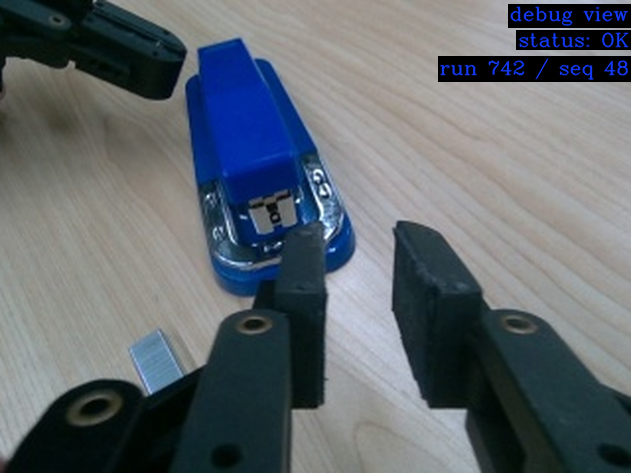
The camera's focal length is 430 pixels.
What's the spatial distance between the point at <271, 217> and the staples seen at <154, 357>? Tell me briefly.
Roughly 6.5 cm in a straight line.
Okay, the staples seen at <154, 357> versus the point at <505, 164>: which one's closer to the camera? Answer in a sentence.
The closer one is the staples seen at <154, 357>.
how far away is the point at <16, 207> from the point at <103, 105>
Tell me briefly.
7.5 cm
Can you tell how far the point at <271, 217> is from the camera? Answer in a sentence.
I'd estimate 14.7 cm.
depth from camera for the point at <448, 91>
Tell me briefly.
22.4 cm.
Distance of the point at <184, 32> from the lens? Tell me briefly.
Roughly 28.0 cm.
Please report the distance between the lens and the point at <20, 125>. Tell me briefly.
Estimated at 24.3 cm.
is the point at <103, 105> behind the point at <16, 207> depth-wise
yes
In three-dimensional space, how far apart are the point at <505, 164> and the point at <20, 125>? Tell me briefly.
Around 26.0 cm.
